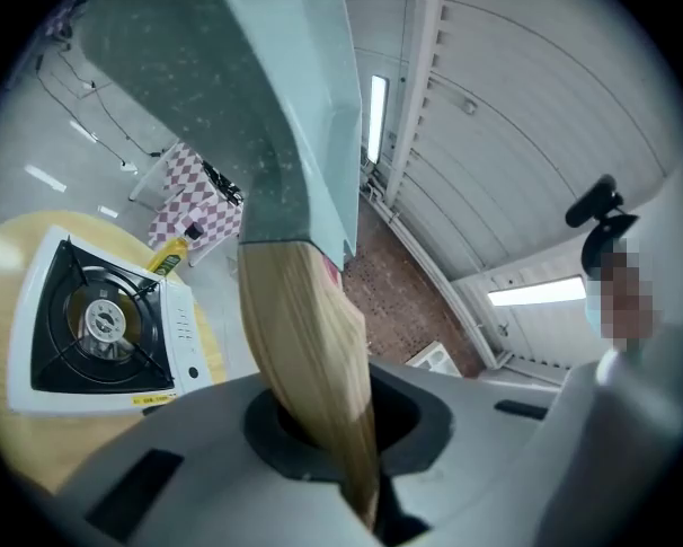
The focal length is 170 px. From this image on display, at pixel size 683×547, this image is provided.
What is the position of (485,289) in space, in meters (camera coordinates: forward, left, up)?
(2.102, -2.154, -0.251)

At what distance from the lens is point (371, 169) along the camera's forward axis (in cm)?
278.1

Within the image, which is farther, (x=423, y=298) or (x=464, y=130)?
(x=423, y=298)

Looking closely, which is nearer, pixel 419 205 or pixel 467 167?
pixel 467 167

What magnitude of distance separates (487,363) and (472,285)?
135.6cm

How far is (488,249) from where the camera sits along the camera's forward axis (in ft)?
5.75

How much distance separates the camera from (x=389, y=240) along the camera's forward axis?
3083 millimetres

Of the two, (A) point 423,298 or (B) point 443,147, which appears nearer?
(B) point 443,147

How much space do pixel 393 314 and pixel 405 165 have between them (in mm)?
2378

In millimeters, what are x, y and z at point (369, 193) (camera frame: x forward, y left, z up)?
(3037, -531, 1535)

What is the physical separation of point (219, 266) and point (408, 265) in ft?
9.59

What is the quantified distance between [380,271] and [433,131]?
7.305 feet

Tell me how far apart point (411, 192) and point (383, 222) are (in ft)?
2.72

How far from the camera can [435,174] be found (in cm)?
181.7

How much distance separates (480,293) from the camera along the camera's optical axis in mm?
2241

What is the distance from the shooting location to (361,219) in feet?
10.53

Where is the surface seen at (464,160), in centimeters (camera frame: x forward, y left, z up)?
(133.3, -129.2, 117.0)

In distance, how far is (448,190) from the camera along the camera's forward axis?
5.929 ft

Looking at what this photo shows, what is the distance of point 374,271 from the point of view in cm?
299.5

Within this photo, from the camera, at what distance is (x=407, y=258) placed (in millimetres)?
2980

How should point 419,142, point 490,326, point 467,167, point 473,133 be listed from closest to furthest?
point 473,133 → point 467,167 → point 419,142 → point 490,326

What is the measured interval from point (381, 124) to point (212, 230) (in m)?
2.04

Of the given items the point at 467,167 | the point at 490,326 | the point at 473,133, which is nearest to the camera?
the point at 473,133
